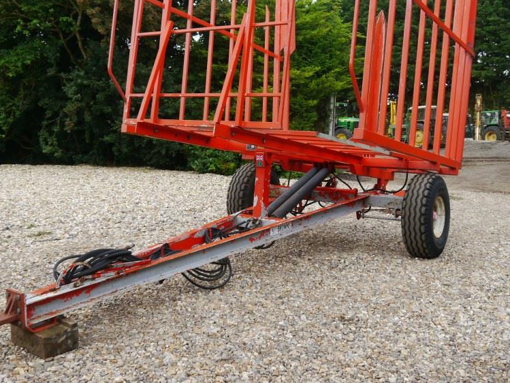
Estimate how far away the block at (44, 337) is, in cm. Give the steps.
Edges: (10, 340), (78, 331)
Physical span: about 39.2 cm
Apparent span = sqrt((78 - 10)^2 + (340 - 331)^2) = 69 px
Focal length: about 560 px
Depth = focal length * physical span / apparent span = 560 * 39.2 / 69 = 318.1 cm
